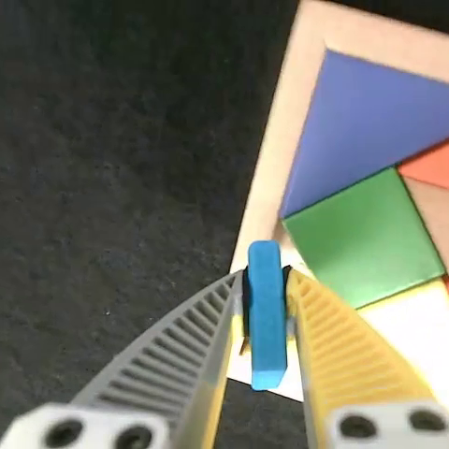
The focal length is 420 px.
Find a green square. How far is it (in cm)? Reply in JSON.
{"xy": [364, 242], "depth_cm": 12.2}
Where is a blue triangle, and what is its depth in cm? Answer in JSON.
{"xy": [374, 114], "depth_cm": 11.0}
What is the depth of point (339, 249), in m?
0.124
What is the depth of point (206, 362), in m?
0.091
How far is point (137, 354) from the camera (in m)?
0.091
